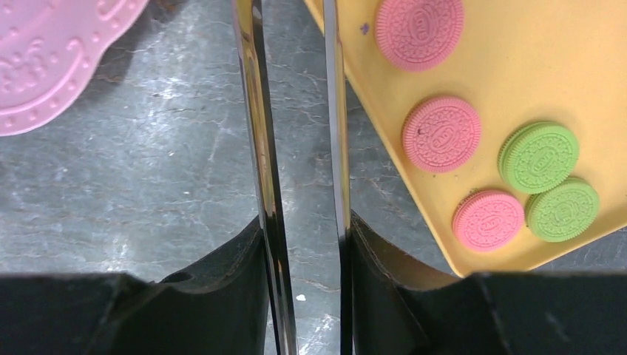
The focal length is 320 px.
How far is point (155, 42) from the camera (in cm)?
16.2
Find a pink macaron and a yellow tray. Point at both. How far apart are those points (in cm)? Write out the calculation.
Pink macaron: pixel (489, 220), depth ≈ 20.5 cm
Yellow tray: pixel (534, 66), depth ≈ 17.4 cm
Difference in the image plane ≈ 8.9 cm
Depth difference = 20.5 - 17.4 = 3.1 cm
Straight-line distance = √(difference in the image plane² + depth difference²) = √(8.9² + 3.1²) = 9.4 cm
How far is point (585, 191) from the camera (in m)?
0.20
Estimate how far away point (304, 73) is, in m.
0.17
